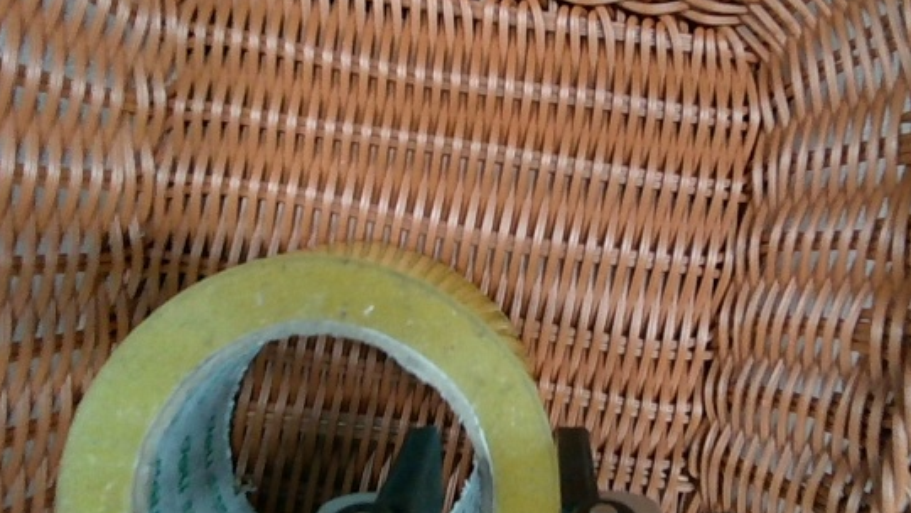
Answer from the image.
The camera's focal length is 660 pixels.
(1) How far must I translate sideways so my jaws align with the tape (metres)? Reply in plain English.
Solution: Estimate: 0.076 m to the left.
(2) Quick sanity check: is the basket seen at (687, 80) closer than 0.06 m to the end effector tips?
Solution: No
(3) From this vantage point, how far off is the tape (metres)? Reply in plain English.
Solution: I'd say 0.143 m.
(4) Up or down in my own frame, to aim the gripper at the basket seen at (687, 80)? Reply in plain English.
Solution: It's up.
